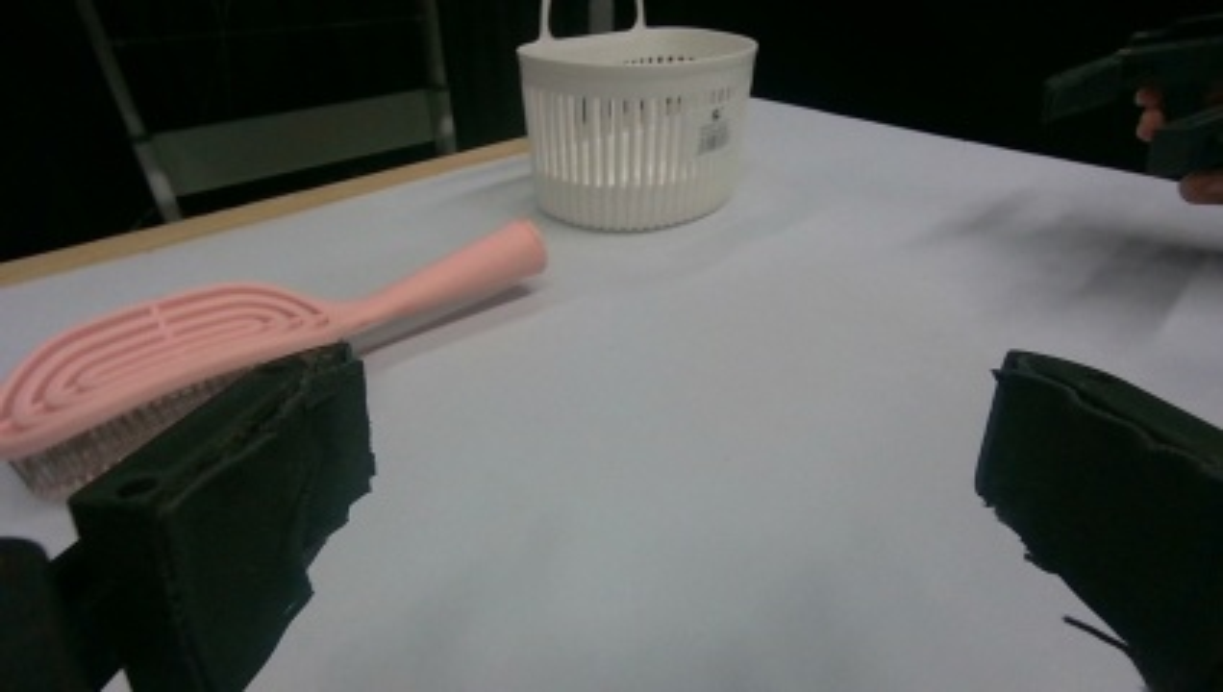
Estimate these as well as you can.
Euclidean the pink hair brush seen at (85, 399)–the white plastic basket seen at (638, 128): 28 centimeters
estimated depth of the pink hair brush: 21 centimeters
